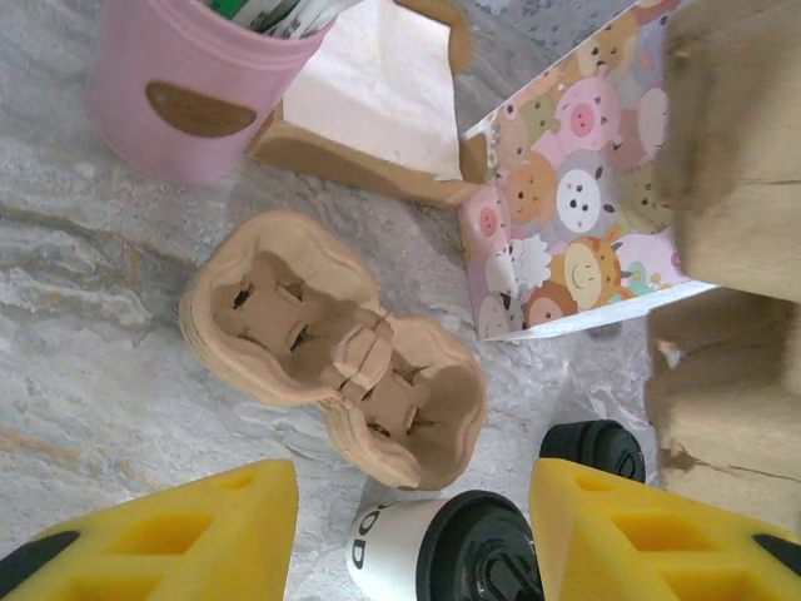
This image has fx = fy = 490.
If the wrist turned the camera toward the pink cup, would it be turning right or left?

Left.

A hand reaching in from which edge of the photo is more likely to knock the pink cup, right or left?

Left.

